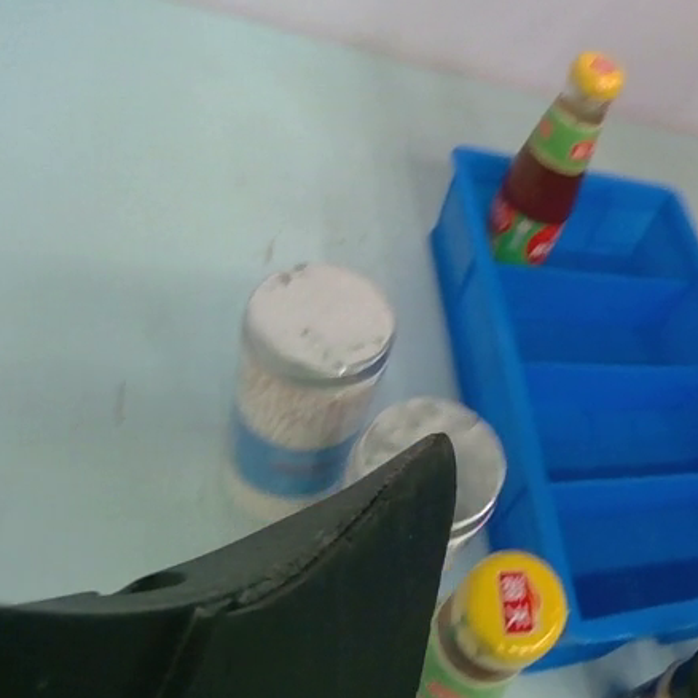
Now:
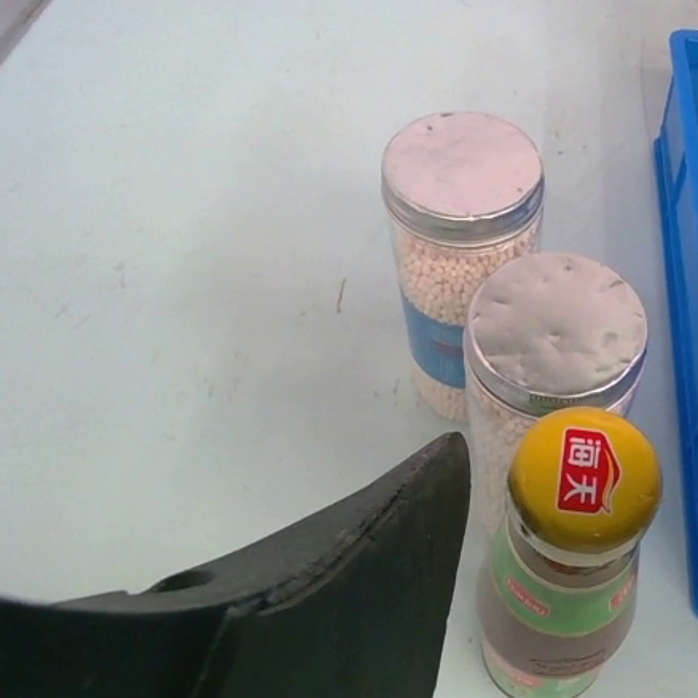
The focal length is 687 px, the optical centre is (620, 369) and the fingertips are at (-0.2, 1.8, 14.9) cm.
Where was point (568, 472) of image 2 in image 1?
[507, 605]
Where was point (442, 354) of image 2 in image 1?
[278, 473]
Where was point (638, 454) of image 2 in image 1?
[548, 583]
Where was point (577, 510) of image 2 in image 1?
[518, 632]
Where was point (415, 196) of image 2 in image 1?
[284, 349]
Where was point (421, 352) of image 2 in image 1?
[253, 471]
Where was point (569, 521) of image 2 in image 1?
[512, 641]
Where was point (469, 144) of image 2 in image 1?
[327, 296]
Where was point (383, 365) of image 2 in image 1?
[183, 474]
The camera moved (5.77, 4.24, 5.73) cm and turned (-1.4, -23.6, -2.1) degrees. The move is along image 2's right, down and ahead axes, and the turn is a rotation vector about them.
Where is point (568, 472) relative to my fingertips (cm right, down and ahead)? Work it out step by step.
In image 1: (507, 605)
Lens distortion: small
With the camera's turn undone = (507, 605) rotated by (1.4, 23.6, 2.1) degrees = (786, 591)
Disparity in x = 786 - 568 = 218 px
Pixels from centre = 786 - 620 = 166 px
Depth = (focal length * move right - pixels from centre * move ahead) / disparity = (687 * 5.77 - 166 * 5.73) / 218 = (3963.99 - 951.18) / 218 = 3012.81 / 218 = 13.8 cm
Right of the camera = (x - centre x) * depth / focal length = (568 - 620) * 13.8 / 687 = -1.0 cm
Down from the camera = (y - centre y) * depth / focal length = (472 - 369) * 13.8 / 687 = 2.1 cm
From the fingertips = (right, down, depth) - fingertips = (-1.0, 2.1, 13.8) - (-0.2, 1.8, 14.9) = (-0.8, 0.3, -1.1) cm
Between the fingers? yes
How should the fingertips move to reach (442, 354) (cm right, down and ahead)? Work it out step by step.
In image 1: (278, 473)
Lens distortion: small
With the camera's turn undone = (278, 473) rotated by (1.4, 23.6, 2.1) degrees = (583, 439)
Disparity in x = 583 - 442 = 141 px
Pixels from centre = 583 - 620 = -37 px
Depth = (focal length * move right - pixels from centre * move ahead) / disparity = (687 * 5.77 - (-37) * 5.73) / 141 = (3963.99 - (-212.01)) / 141 = 4176 / 141 = 29.6 cm
Right of the camera = (x - centre x) * depth / focal length = (442 - 620) * 29.6 / 687 = -7.7 cm
Down from the camera = (y - centre y) * depth / focal length = (354 - 369) * 29.6 / 687 = -0.6 cm
From the fingertips = (right, down, depth) - fingertips = (-7.7, -0.6, 29.6) - (-0.2, 1.8, 14.9) = (-7.5, -2.4, 14.7) cm
Between the fingers? no
